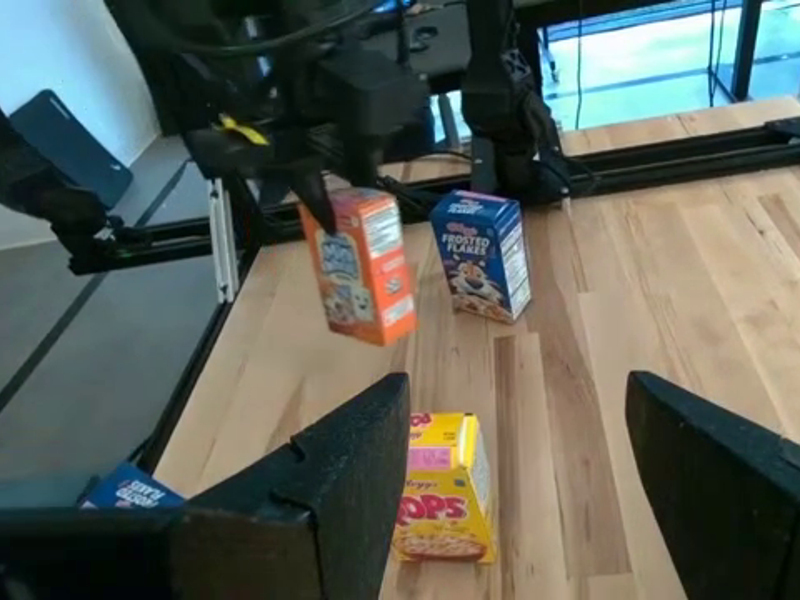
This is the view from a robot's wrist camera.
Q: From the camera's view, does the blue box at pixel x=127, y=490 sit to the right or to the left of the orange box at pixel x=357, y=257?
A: left
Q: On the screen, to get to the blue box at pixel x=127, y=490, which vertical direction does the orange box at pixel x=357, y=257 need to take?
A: down
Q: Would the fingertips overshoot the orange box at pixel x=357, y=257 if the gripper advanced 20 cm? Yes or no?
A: no
